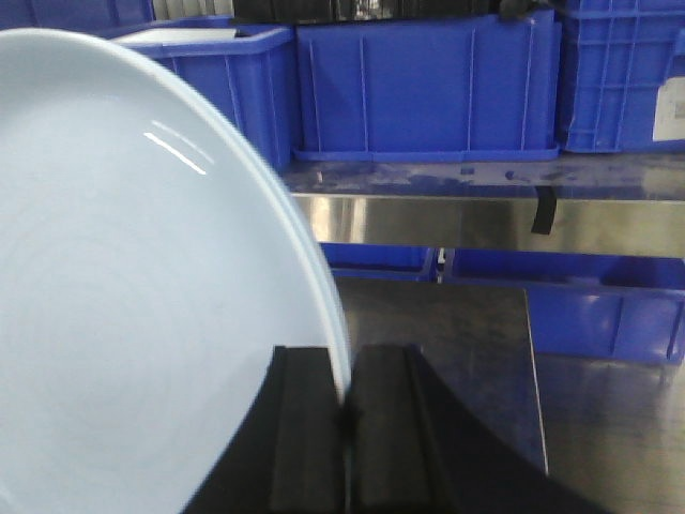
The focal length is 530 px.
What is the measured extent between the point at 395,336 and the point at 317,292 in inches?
16.26

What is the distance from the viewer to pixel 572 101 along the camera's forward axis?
0.66 meters

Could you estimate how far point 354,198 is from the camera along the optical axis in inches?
22.69

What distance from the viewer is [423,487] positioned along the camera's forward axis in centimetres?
7.6

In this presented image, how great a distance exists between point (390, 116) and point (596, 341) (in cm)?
64.5

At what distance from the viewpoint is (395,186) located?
1.956 feet

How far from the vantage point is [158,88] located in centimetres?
13.7

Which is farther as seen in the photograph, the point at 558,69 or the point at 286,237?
the point at 558,69

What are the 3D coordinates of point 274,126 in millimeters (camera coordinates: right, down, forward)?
(-87, -145, 681)

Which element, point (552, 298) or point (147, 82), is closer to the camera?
point (147, 82)

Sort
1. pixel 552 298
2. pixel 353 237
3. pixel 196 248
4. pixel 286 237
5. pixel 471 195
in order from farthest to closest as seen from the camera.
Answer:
pixel 552 298 > pixel 353 237 > pixel 471 195 > pixel 196 248 > pixel 286 237

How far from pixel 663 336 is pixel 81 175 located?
1091 millimetres

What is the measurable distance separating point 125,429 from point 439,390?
4.99 inches

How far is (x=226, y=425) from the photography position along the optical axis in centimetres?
15.1

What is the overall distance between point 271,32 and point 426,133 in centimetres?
23.6

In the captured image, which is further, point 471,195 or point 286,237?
point 471,195

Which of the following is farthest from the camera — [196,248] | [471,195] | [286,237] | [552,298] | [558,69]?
[552,298]

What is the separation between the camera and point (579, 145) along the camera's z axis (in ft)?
2.22

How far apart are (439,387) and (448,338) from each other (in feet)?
1.37

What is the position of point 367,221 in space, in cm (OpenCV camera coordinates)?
(2.8, -2.0, 58.7)

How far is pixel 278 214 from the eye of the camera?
0.12m

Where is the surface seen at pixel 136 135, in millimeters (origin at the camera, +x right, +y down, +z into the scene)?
(-62, -31, 159)

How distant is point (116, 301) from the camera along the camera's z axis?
17.7 centimetres
